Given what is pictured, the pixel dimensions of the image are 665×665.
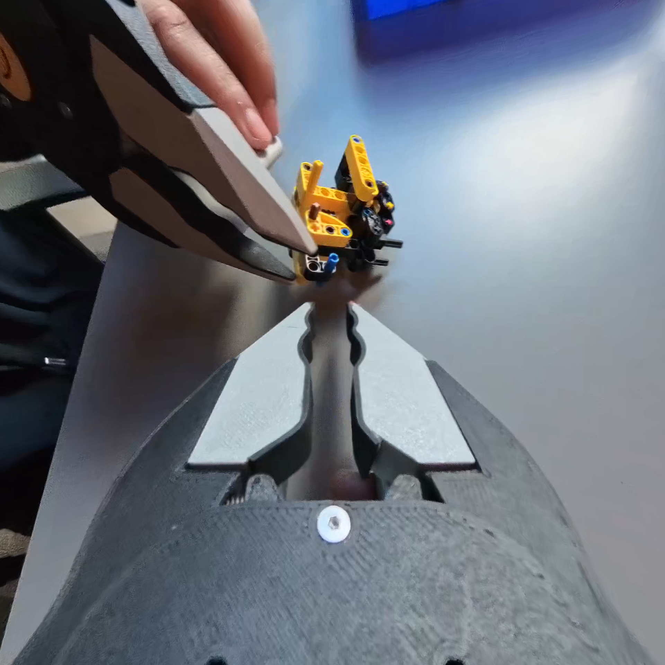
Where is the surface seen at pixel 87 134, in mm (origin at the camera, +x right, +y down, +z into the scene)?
(-107, -87, 122)

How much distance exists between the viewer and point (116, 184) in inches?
5.36

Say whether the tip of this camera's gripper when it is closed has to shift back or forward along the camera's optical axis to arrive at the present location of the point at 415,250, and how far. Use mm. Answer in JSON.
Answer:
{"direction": "forward", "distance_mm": 24}

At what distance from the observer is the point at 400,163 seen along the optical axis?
0.664ft

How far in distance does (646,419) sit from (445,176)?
0.172 metres

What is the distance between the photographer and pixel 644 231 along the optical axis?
153mm

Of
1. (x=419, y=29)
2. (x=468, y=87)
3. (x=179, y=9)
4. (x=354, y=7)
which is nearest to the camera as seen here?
(x=179, y=9)

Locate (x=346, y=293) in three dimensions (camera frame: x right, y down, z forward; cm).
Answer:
(0.9, -2.4, 17.6)

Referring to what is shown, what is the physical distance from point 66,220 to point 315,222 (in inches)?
78.65

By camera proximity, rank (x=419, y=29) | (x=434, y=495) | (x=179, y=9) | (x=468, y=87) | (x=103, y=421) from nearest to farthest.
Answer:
(x=434, y=495) < (x=179, y=9) < (x=103, y=421) < (x=468, y=87) < (x=419, y=29)

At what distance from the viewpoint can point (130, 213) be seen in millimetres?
146

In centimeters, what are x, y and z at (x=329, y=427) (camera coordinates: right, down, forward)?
(-0.1, 5.1, 15.0)

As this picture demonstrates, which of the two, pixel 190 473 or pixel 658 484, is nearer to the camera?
pixel 190 473

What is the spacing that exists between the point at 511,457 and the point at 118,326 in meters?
0.242

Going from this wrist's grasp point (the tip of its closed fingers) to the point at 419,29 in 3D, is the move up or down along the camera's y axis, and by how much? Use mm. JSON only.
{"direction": "up", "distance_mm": 256}

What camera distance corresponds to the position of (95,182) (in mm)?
141

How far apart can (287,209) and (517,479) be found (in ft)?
0.387

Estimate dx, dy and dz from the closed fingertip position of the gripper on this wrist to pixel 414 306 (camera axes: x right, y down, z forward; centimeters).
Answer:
(4.8, -0.1, 1.2)

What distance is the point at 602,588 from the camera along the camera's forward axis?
0.359 ft

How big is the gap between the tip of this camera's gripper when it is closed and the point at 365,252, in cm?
3.6

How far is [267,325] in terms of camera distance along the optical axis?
179 mm

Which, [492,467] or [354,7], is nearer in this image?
[492,467]

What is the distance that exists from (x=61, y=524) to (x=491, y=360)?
259 mm

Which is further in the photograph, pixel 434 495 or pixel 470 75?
pixel 470 75

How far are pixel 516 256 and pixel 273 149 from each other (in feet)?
0.477

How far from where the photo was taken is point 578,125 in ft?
0.602

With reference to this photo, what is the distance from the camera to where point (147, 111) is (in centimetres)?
10.4
